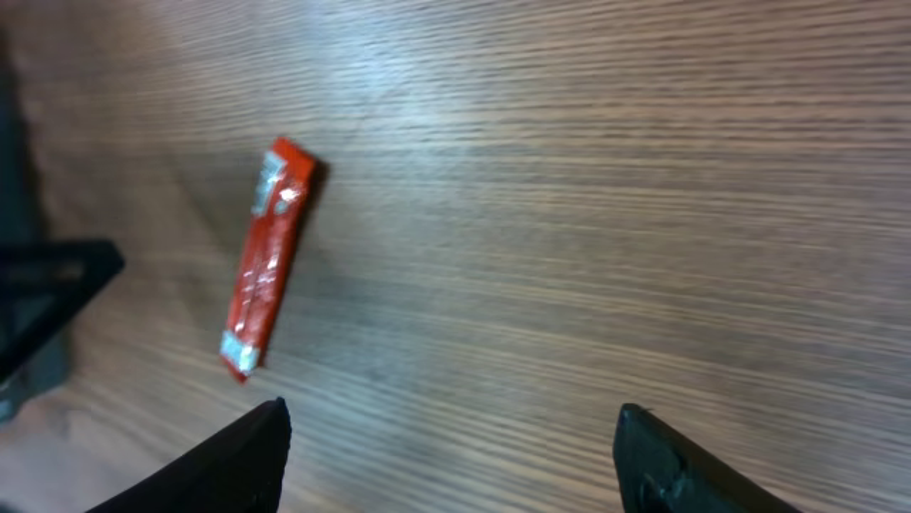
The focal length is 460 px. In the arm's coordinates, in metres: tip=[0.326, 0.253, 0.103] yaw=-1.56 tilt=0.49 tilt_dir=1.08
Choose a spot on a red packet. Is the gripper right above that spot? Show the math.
Red packet: at (282, 187)
Where the gripper would land: (564, 290)
Offset right in the image ≈ -0.146 m
Offset up in the image ≈ 0.040 m
Image right, in the arm's axes = (cos(yaw), sin(yaw)) = (cos(-1.56), sin(-1.56)) = (0.011, -1.000)
Image up, in the arm's axes = (-sin(yaw), cos(yaw)) = (1.000, 0.011)
Move = offset right * image right + offset up * image up = -0.146 * (0.011, -1.000) + 0.040 * (1.000, 0.011) = (0.038, 0.146) m
New position = tip + move = (0.326, 0.253) + (0.038, 0.146) = (0.364, 0.399) m
Length of the move = sqrt(0.038^2 + 0.146^2) = 0.151 m
Lined up (within 0.02 m)? 0.151 >= 0.02, so no
